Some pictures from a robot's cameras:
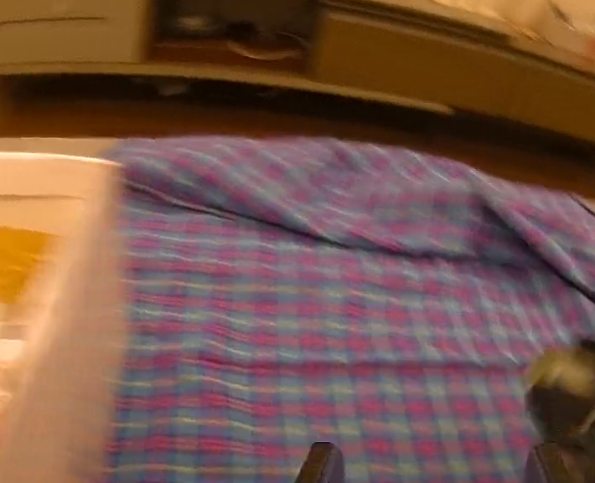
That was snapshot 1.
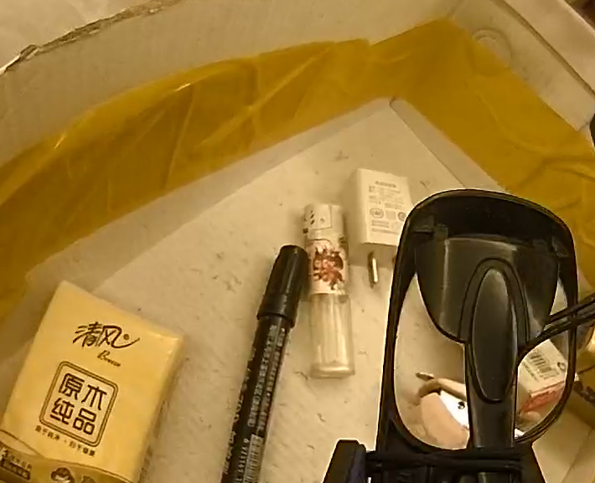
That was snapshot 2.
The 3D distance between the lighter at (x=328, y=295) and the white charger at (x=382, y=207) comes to 1.9 inches.
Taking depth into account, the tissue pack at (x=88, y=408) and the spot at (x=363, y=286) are 5.3 inches apart.
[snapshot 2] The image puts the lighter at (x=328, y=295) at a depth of 8.6 inches.
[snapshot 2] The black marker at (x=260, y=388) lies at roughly 7.4 inches from the camera.
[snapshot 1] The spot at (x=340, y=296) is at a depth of 13.8 inches.
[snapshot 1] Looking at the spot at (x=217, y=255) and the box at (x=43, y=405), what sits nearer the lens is the box at (x=43, y=405).
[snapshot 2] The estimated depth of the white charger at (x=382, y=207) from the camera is 9.3 inches.
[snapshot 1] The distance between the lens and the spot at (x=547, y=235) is 14.8 inches.
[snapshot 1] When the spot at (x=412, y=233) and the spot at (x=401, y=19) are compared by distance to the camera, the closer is the spot at (x=412, y=233).
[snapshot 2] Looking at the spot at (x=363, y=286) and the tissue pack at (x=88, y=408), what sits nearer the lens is the tissue pack at (x=88, y=408).
